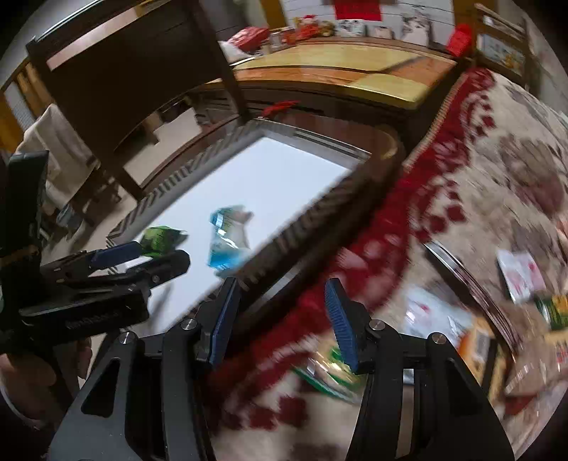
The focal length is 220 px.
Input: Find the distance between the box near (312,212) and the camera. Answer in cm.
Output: 19.8
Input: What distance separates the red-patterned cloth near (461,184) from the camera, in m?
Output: 0.213
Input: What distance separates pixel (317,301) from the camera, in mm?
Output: 195
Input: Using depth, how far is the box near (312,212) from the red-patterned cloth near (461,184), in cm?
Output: 21.8
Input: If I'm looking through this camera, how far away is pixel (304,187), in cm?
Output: 25.9
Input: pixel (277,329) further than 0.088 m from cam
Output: yes
